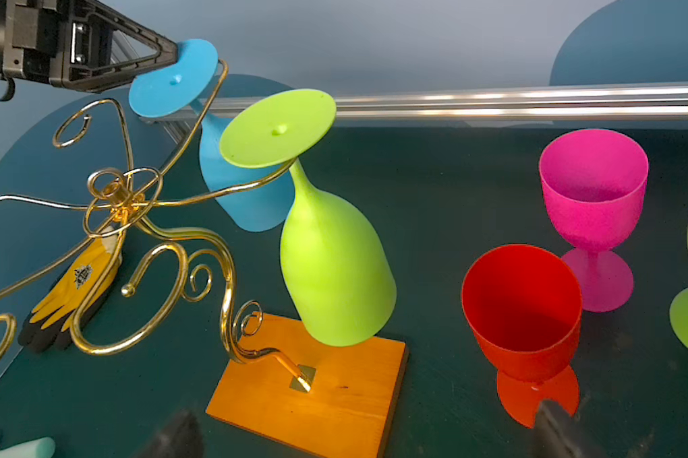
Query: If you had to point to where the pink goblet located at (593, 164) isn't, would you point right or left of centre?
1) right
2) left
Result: 2
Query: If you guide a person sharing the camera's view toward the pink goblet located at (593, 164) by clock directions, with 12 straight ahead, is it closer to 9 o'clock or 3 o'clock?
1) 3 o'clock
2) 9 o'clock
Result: 1
